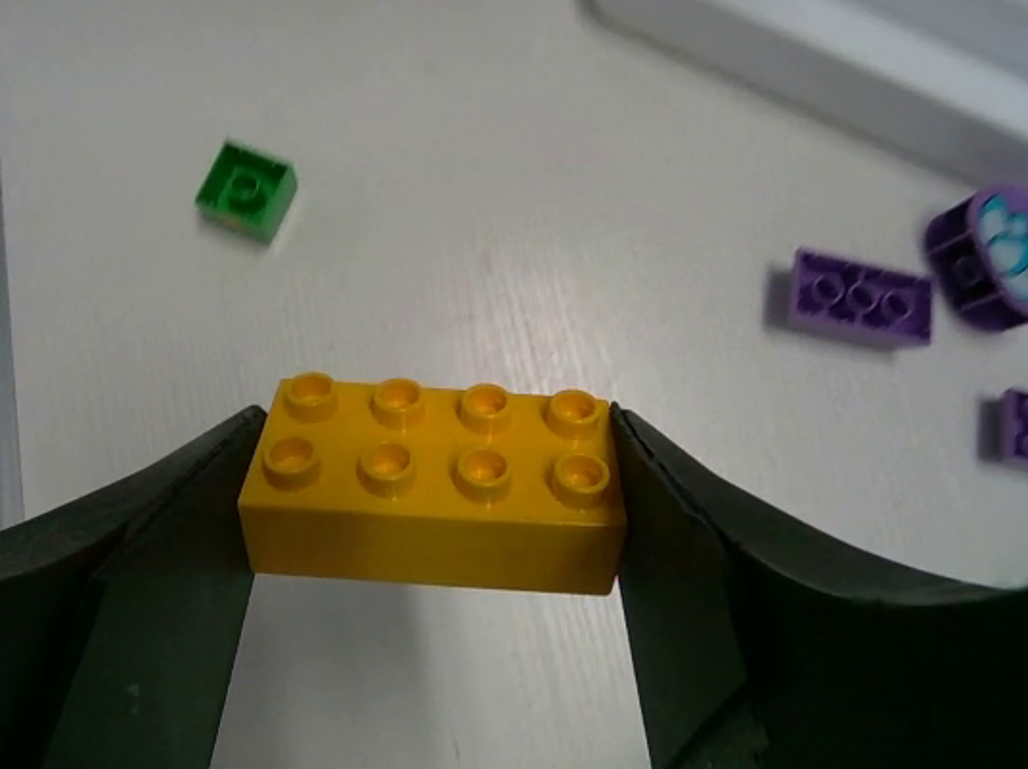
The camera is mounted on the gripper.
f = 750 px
[request] With two side-by-side cameras at this spot, which would have the smaller pixel offset between views: the yellow-orange brick @ <397, 481> or the purple eight-stud brick @ <843, 299>?
a. the yellow-orange brick
b. the purple eight-stud brick
[reply] b
[request] If the two were slid sideways, each keeping its distance from the camera, until they overlapped in the picture, which of the purple eight-stud brick @ <843, 299> or the yellow-orange brick @ <397, 481> would be on top?
a. the purple eight-stud brick
b. the yellow-orange brick
[reply] b
[request] If a tool sweeps the purple eight-stud brick @ <843, 299> leftward in the camera image, does the purple eight-stud brick @ <843, 299> get closer to the green lego @ <247, 190>?
a. no
b. yes
[reply] b
[request] Which of the yellow-orange brick @ <397, 481> or the green lego @ <247, 190> survives longer if the picture is cropped upward from its bottom?
a. the green lego
b. the yellow-orange brick
[reply] a
[request] In a left-right flipped copy of this picture, which side would the purple eight-stud brick @ <843, 299> be on relative to the green lego @ <247, 190>, left or right?
a. left
b. right
[reply] a
